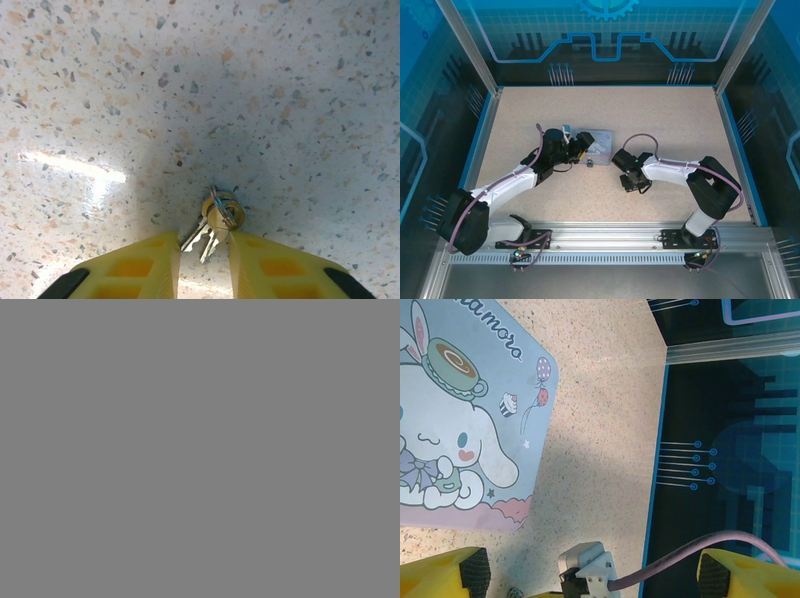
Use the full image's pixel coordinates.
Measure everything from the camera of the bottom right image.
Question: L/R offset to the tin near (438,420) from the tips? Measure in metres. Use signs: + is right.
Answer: -0.074

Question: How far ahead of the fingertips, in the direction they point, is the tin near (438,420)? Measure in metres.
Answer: 0.063

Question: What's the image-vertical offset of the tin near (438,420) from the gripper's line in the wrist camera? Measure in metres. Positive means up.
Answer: 0.025

